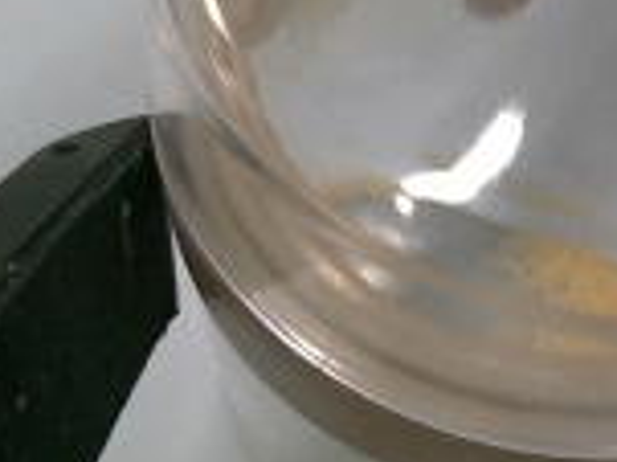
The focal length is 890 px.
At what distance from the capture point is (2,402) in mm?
72

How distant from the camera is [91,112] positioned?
194 mm

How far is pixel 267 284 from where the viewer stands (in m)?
0.072

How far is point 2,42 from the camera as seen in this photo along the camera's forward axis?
0.202m

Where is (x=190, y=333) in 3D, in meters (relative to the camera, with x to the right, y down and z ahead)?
(-0.021, 0.019, 0.173)

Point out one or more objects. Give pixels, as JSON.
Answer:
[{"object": "small glass jar", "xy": [565, 169]}]

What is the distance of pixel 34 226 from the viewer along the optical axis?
78 mm

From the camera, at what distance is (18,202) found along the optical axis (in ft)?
0.270

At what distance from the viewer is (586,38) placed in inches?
3.53

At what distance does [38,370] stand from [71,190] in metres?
0.016

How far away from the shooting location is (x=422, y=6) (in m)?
0.091

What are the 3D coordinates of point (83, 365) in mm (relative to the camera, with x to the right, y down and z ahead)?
(-19, 12, 83)

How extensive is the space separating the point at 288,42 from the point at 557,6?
0.029 meters

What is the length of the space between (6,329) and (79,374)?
0.013 m

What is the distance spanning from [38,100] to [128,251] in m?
0.117
